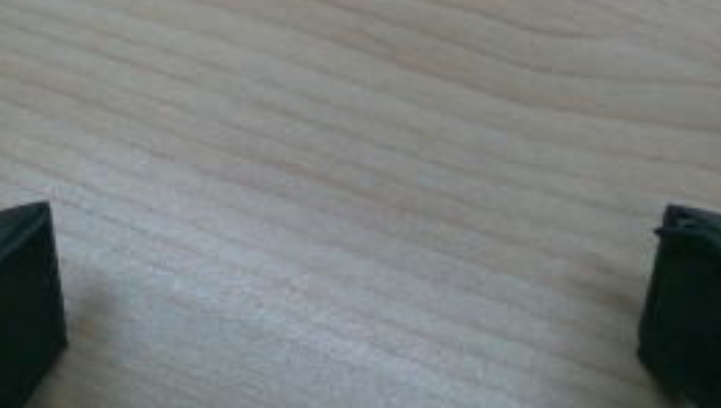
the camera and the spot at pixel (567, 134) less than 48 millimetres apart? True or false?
false
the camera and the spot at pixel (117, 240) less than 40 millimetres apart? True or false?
false
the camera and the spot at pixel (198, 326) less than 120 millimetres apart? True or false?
true
